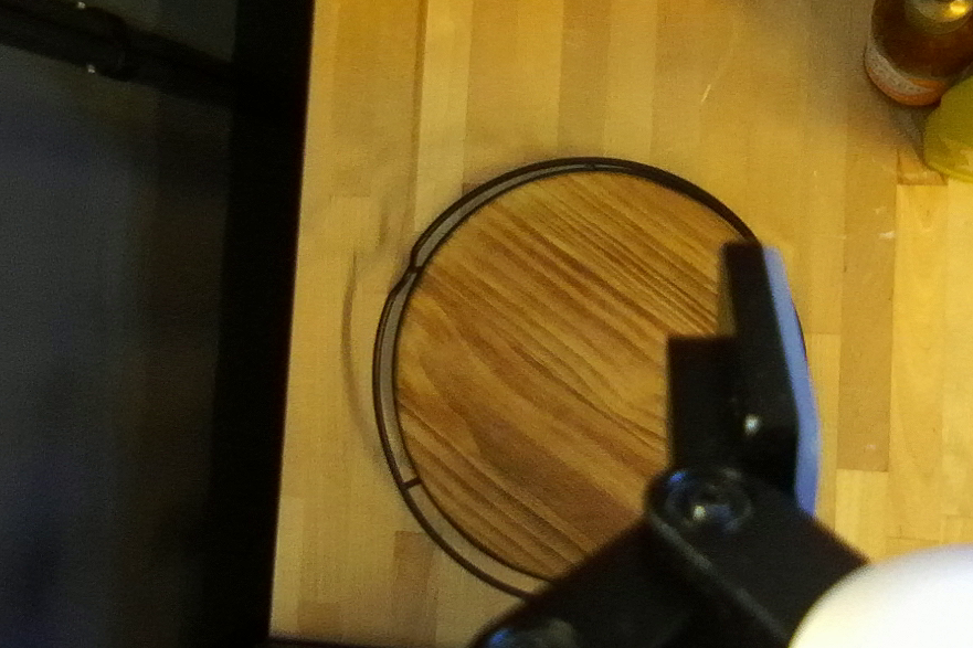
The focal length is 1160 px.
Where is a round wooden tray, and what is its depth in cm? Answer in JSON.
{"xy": [562, 273], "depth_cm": 65.4}
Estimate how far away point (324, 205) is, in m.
0.705
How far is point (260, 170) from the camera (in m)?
0.947
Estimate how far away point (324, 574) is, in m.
0.686
